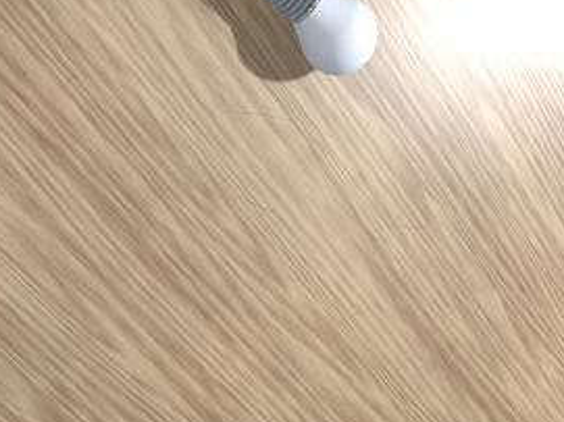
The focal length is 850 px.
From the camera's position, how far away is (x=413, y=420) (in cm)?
30.9

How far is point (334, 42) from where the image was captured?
0.250m

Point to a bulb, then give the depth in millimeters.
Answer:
[323,21], 249 millimeters

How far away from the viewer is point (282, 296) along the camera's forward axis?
0.276m

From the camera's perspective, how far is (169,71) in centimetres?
24.8

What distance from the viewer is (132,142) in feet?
0.802
